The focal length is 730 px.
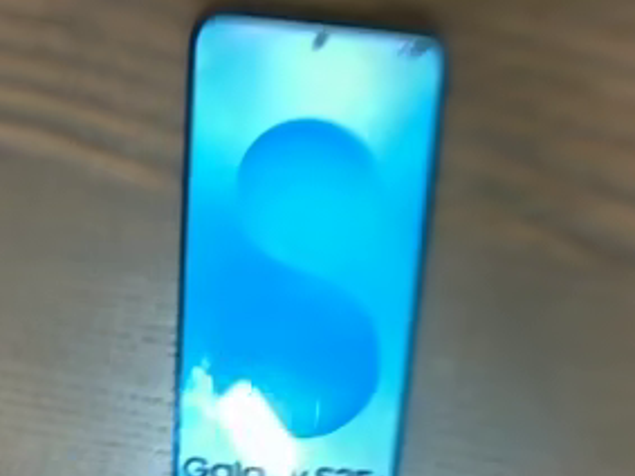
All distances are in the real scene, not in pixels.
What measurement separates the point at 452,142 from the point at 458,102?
0.041ft

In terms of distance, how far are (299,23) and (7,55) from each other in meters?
0.088

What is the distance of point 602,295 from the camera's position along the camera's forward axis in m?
0.236

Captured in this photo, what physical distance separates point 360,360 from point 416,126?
0.246ft

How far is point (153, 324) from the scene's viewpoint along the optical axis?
0.241m

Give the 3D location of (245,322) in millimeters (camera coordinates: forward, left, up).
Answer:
(231, 22, -27)

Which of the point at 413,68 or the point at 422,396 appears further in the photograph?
the point at 422,396

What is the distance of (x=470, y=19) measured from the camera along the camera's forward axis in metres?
0.222

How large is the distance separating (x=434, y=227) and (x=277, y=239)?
0.050 meters

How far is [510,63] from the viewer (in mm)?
224

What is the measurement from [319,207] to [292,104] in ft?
0.102

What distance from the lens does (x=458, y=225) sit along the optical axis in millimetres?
233

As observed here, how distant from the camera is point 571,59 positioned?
0.733 feet

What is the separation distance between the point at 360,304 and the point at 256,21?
0.089 m

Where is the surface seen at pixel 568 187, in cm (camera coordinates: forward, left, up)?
(23.0, -8.1, 1.6)

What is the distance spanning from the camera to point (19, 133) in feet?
0.758

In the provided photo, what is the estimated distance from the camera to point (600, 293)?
0.775 ft

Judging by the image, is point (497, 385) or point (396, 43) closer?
point (396, 43)

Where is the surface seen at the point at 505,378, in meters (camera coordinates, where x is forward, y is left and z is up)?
(0.242, -0.064, -0.048)

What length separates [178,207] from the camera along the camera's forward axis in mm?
234
